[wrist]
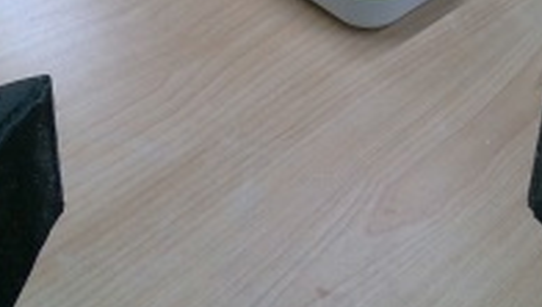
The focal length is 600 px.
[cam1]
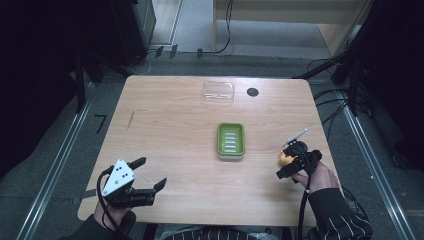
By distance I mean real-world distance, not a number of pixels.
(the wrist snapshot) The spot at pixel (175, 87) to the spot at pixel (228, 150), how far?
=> About 2 inches, straight-line.
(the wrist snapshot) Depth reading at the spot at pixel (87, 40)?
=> 13 inches.
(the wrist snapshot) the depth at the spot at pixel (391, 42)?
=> Depth: 13 inches.
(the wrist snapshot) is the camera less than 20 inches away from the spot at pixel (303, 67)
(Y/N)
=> Y
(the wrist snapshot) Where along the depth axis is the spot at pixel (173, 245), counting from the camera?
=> Looks like 10 inches.
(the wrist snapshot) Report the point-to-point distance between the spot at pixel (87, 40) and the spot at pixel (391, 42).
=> Around 7 inches, point to point.
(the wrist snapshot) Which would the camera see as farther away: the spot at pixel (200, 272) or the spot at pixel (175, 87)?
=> That's the spot at pixel (175, 87).
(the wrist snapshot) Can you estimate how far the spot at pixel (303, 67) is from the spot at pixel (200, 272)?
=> 5 inches
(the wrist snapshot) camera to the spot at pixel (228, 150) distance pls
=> 11 inches or so.
